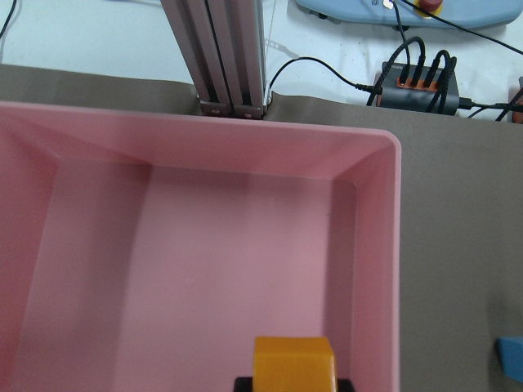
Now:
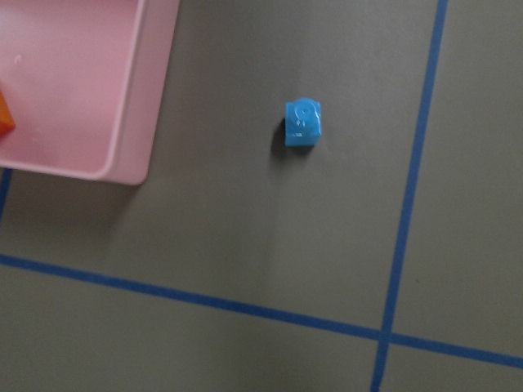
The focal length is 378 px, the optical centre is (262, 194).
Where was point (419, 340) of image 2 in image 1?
out of view
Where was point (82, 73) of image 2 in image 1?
[260, 294]
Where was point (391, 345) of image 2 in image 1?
out of view
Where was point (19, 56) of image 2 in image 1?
[186, 276]
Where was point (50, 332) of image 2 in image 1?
out of view
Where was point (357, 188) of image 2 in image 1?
out of view
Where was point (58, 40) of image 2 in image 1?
[229, 255]
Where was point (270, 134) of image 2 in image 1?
[483, 360]
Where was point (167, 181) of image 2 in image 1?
out of view
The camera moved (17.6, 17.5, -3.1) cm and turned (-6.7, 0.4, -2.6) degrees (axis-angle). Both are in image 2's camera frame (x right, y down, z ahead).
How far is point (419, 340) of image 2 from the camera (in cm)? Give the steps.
Match in image 1: out of view, so can't triangulate
Depth by eye: about 35.1 cm
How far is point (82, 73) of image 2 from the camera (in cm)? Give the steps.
Match in image 1: (260, 294)
Lens distortion: small
With the camera's turn undone = (260, 294) rotated by (6.7, -0.4, 2.6) degrees = (254, 248)
Shift in y = 248 - 73 = 175 px
Pixels from centre = 248 - 194 = 54 px
Depth = (focal length * move down - pixels from centre * move ahead) / shift = (378 * 17.5 - 54 * (-3.1)) / 175 = (6615 - (-167.4)) / 175 = 6782.4 / 175 = 38.8 cm
